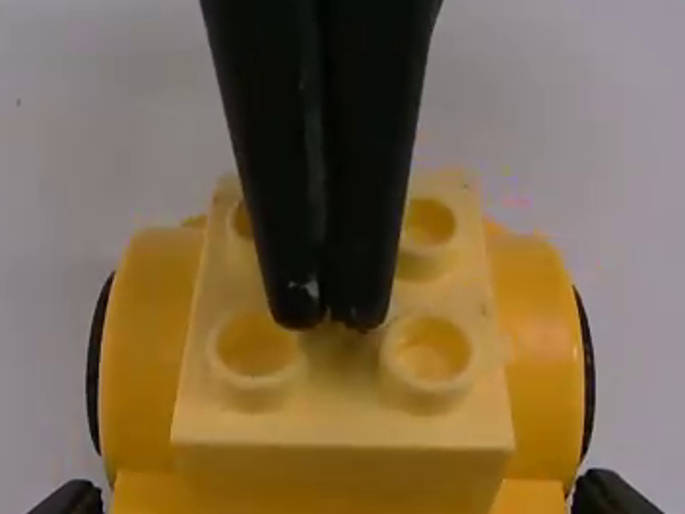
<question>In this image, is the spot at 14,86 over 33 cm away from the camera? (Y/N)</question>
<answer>N</answer>
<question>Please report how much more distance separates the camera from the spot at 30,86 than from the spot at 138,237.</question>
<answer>7 cm</answer>
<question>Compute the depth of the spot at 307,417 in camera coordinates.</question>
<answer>7 cm</answer>
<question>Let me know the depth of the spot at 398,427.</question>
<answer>7 cm</answer>
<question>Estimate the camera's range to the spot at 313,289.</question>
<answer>7 cm</answer>
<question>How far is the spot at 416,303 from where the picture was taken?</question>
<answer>8 cm</answer>
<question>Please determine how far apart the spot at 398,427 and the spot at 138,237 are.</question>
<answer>4 cm</answer>
